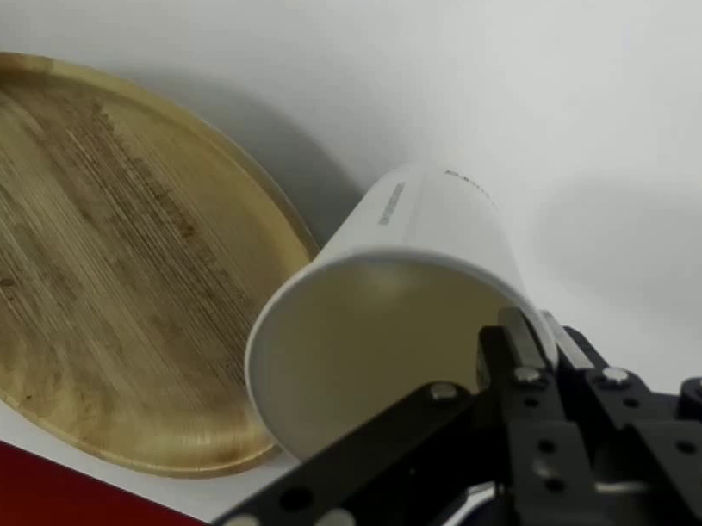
Q1. Which is closer to where the photo was taken from, the deep wooden bowl at (88, 278) or pixel (624, 391)?
A1. pixel (624, 391)

Q2. Tell me how far into the scene pixel (292, 248) sits, measured from the camera. (Unit: mm) Digits only.
A2. 281

Q3. Could you check which is nearer to the camera, pixel (439, 8) or pixel (624, 506)?
A3. pixel (624, 506)

Q4. Of pixel (607, 0) and pixel (61, 4), which sits deeper in the scene?
A4. pixel (61, 4)

Q5. Quick one: depth of pixel (59, 71) (mm)? Digits only.
A5. 248

Q6. Length of the straight line joining pixel (292, 248) and the deep wooden bowl at (88, 278) (mm)? Digits only.
A6. 134

